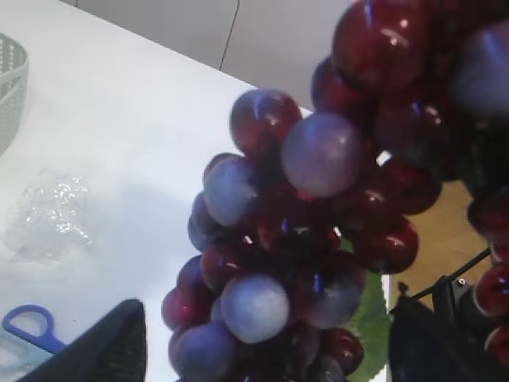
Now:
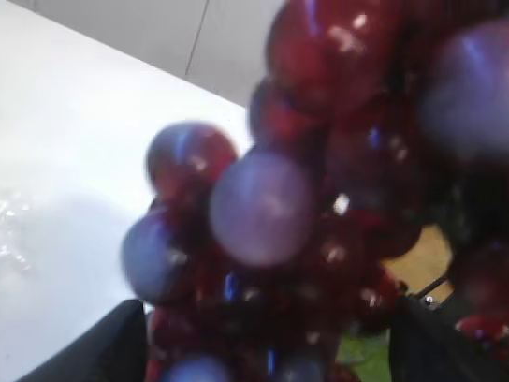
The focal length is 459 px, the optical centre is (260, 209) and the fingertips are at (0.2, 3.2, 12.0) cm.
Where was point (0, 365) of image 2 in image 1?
[68, 326]
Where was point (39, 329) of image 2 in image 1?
[101, 297]
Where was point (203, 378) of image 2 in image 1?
[265, 289]
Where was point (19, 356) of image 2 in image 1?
[83, 320]
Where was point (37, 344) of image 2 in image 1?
[99, 310]
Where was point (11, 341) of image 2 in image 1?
[76, 307]
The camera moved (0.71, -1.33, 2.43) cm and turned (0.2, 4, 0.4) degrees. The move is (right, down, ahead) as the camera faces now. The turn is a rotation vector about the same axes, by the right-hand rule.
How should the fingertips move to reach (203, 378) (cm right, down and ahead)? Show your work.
In image 1: (265, 289)
Lens distortion: small
Corrected for the turn = (265, 289) rotated by (-0.2, -4, -0.4) degrees = (233, 291)
Parallax in y = 291 - 378 = -87 px
Pixels from centre = 291 - 209 = 82 px
Depth = (focal length * move down - pixels from centre * move ahead) / parallax = (459 * (-1.33) - 82 * 2.43) / (-87) = (-610.47 - 199.26) / (-87) = -809.73 / (-87) = 9.3 cm
Right of the camera = (x - centre x) * depth / focal length = (203 - 260) * 9.3 / 459 = -1.2 cm
Down from the camera = (y - centre y) * depth / focal length = (378 - 209) * 9.3 / 459 = 3.4 cm
From the fingertips = (right, down, depth) - fingertips = (-1.2, 3.4, 9.3) - (0.2, 3.2, 12.0) = (-1.4, 0.2, -2.7) cm
Between the fingers? maybe
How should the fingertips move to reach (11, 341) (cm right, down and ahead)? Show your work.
In image 1: (76, 307)
Lens distortion: small
Corrected for the turn = (76, 307) rotated by (-0.2, -4, -0.4) degrees = (38, 313)
Parallax in y = 313 - 341 = -28 px
Pixels from centre = 313 - 209 = 104 px
Depth = (focal length * move down - pixels from centre * move ahead) / parallax = (459 * (-1.33) - 104 * 2.43) / (-28) = (-610.47 - 252.72) / (-28) = -863.19 / (-28) = 30.8 cm
Right of the camera ~ -16.5 cm
Down from the camera ~ 8.7 cm
From the fingertips = (right, down, depth) - fingertips = (-16.5, 8.7, 30.8) - (0.2, 3.2, 12.0) = (-16.7, 5.5, 18.8) cm
Between the fingers? no
